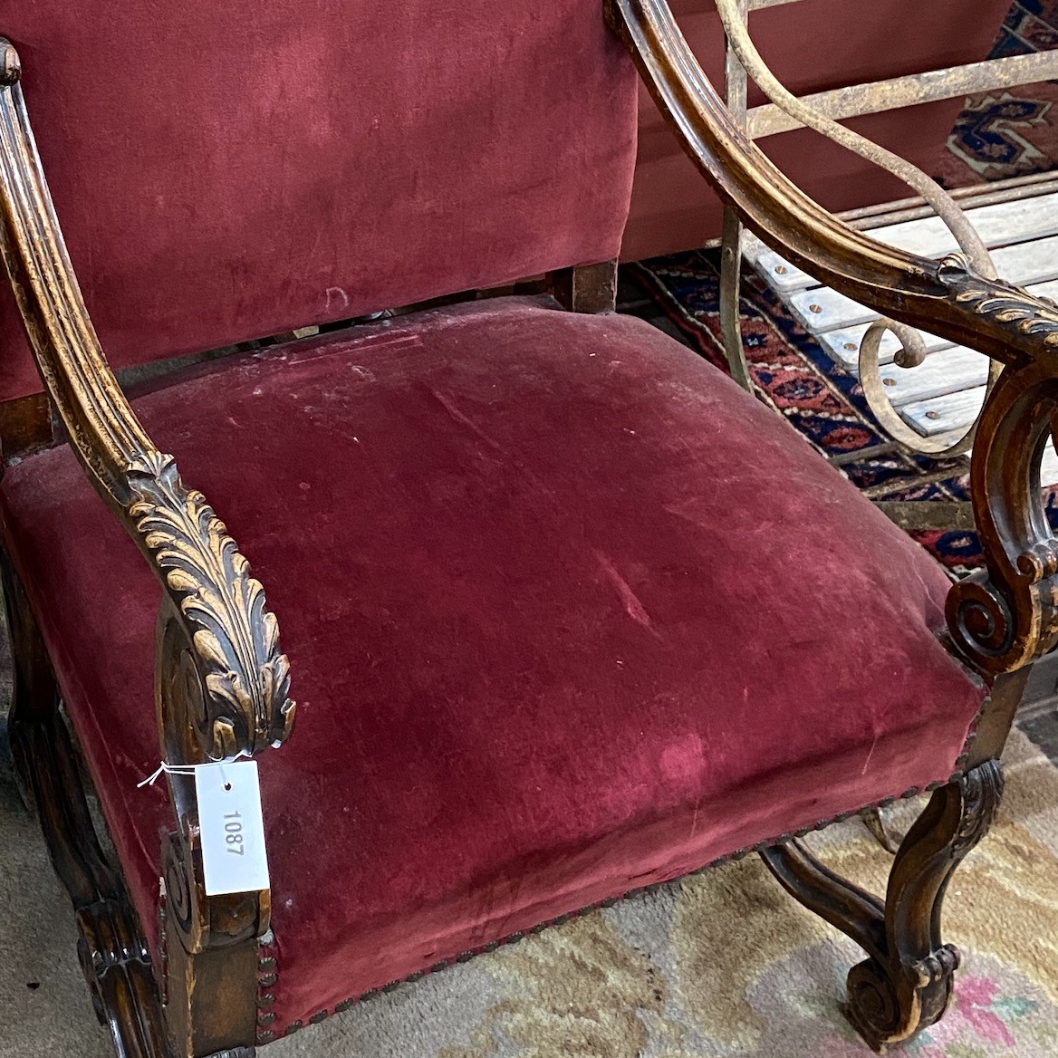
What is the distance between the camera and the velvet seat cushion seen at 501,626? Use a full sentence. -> From where the picture was taken, the velvet seat cushion seen at 501,626 is about 4.6 ft away.
